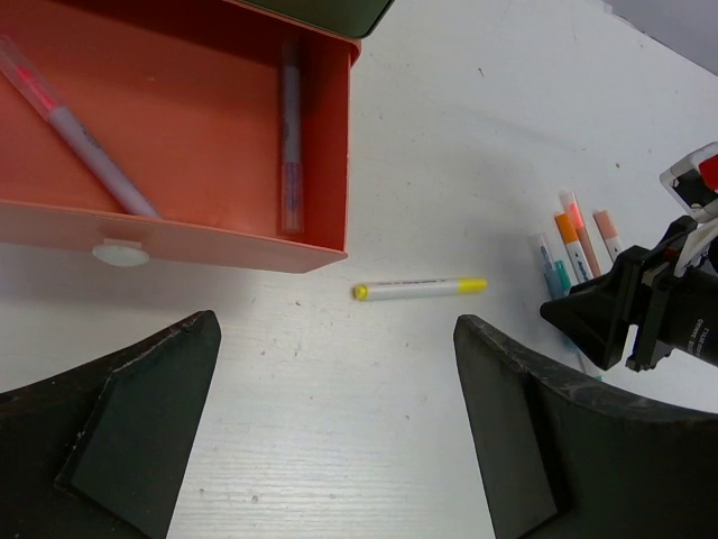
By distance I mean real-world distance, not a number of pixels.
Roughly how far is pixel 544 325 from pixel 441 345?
120mm

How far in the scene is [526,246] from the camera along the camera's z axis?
425 mm

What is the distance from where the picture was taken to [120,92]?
0.22m

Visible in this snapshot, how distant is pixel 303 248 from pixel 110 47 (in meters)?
0.15

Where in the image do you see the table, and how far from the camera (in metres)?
[327,372], 0.322 metres

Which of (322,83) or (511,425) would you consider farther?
(322,83)

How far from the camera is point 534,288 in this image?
1.374 feet

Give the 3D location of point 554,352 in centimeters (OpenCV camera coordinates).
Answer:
(19.3, 7.4, 41.3)

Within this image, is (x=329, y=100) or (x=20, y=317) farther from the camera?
(x=20, y=317)

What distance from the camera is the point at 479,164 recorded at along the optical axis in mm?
420

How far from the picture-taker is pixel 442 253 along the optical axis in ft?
1.26

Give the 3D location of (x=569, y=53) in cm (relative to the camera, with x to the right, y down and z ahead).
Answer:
(25.6, -25.8, 51.0)

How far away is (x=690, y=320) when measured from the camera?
288 mm

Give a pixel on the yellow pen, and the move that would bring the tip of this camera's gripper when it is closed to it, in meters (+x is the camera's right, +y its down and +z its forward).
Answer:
(421, 288), offset (0.063, -0.005, 0.213)

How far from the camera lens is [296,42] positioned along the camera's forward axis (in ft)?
0.85

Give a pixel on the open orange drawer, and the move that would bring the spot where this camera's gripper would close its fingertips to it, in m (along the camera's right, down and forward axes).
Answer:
[203, 107], offset (-0.075, -0.108, 0.090)

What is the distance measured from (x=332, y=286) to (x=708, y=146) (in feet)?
0.84

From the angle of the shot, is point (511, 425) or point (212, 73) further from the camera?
point (212, 73)

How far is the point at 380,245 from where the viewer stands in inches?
14.15

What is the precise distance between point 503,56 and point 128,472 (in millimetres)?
504
